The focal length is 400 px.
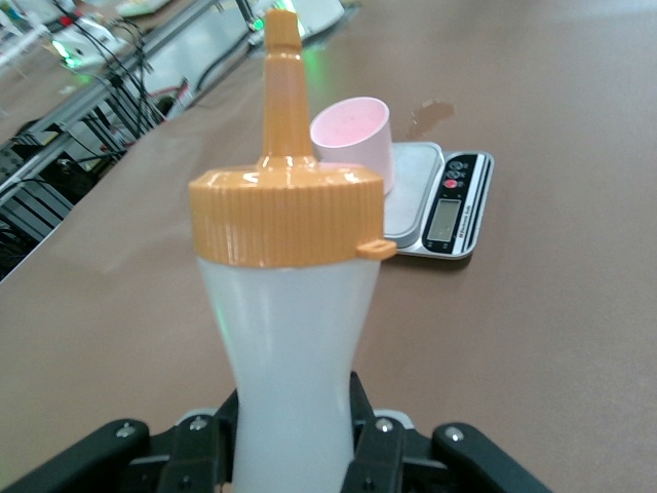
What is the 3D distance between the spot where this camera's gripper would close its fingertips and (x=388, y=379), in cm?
18.5

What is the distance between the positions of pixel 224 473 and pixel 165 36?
166.5 centimetres

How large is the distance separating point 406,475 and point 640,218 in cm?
36.6

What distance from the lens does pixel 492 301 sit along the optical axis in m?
0.346

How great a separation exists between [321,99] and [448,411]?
1.761ft

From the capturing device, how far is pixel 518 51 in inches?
22.50

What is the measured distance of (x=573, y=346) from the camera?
30.1 centimetres

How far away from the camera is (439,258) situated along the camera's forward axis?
372 mm

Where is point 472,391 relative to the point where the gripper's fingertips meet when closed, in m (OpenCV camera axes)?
(0.120, 0.051, 0.140)

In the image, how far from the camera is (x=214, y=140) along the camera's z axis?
698 mm

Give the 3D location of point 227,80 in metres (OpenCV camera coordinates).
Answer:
(-0.223, -0.360, 0.850)

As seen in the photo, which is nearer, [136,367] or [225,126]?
[136,367]

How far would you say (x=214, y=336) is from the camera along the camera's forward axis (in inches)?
16.62

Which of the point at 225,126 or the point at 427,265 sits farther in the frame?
the point at 225,126

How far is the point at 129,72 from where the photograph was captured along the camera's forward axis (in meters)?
1.343

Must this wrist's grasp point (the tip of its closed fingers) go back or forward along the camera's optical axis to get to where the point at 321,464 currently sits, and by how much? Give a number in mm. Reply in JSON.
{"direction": "back", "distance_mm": 60}

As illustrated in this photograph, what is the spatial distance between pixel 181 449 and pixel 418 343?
0.270 metres

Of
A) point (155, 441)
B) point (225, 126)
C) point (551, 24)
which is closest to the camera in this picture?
point (155, 441)

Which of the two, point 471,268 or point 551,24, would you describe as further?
point 551,24

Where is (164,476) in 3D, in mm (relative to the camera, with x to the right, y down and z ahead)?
(-37, 50, 87)

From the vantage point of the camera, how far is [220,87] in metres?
0.838

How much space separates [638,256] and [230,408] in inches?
13.96

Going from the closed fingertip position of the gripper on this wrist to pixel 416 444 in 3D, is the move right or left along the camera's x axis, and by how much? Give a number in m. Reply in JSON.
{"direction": "right", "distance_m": 0.035}

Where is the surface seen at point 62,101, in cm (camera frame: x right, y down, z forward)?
(-83.3, -45.6, 121.7)

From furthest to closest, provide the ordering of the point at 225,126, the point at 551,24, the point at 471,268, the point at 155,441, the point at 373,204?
the point at 225,126 > the point at 551,24 > the point at 471,268 > the point at 155,441 > the point at 373,204

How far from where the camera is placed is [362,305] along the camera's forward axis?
0.101 meters

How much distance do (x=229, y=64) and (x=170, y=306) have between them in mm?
656
